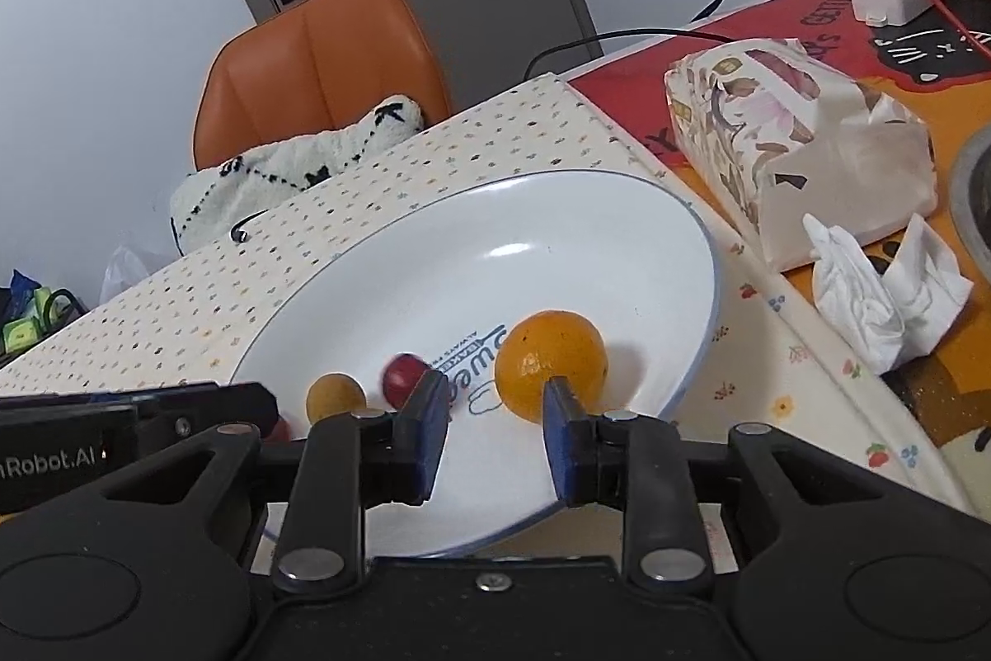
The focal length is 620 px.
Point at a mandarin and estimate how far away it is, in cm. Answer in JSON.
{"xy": [551, 356], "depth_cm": 19.5}
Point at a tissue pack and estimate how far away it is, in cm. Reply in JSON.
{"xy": [798, 141], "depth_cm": 20.9}
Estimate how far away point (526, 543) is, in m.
0.178
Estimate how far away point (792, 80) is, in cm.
22.5
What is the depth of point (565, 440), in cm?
10.0
